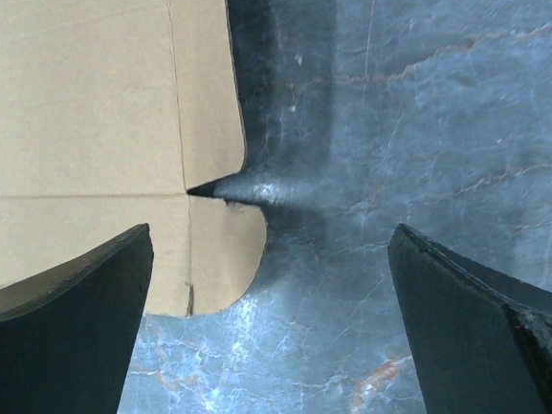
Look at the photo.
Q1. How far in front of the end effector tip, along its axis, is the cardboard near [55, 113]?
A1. 106 millimeters

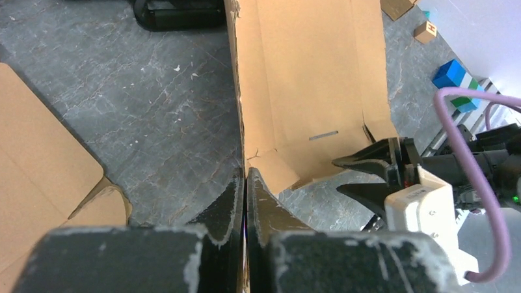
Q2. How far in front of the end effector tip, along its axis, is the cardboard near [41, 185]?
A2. 62 millimeters

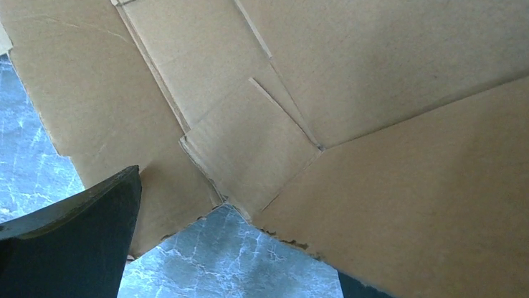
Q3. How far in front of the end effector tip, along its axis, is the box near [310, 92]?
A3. 35 millimeters

